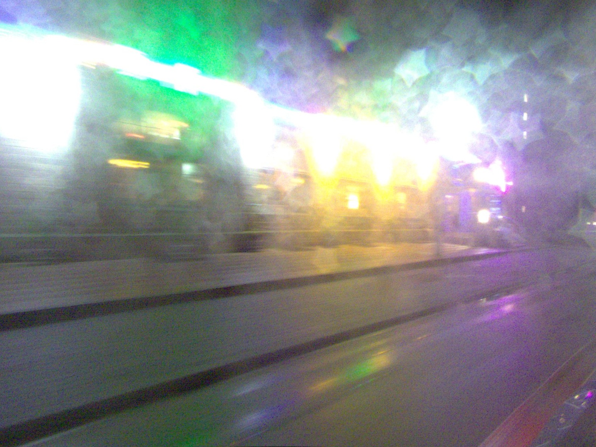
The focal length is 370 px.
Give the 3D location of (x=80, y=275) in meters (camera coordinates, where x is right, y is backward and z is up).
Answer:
(-4.05, -6.71, -0.92)

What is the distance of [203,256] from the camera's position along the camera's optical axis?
33.2 ft

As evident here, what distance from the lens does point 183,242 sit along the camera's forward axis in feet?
30.3

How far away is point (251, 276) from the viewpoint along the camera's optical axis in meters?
7.68

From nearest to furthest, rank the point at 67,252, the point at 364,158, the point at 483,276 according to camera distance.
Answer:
the point at 67,252, the point at 483,276, the point at 364,158

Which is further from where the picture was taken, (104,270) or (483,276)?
(483,276)

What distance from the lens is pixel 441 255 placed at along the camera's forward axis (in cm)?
1307

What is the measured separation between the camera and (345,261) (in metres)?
10.4

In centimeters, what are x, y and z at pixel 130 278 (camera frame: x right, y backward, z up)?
(-308, -668, -98)

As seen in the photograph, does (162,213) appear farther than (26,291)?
Yes

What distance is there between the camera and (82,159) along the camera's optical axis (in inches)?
324

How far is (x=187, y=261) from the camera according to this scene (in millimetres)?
9058

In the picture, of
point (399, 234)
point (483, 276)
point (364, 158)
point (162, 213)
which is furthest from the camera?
point (399, 234)

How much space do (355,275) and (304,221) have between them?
4834 millimetres

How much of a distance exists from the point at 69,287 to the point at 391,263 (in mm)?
7932

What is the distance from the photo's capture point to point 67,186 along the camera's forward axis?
808 centimetres

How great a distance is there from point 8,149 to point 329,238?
10.0m

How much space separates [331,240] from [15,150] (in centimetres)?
997

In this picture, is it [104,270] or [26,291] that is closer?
[26,291]

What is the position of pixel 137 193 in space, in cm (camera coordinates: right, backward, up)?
(-419, -947, 77)

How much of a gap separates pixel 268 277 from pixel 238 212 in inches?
155

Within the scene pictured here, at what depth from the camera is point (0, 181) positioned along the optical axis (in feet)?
24.8

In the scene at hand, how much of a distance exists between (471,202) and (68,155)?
21.1 metres
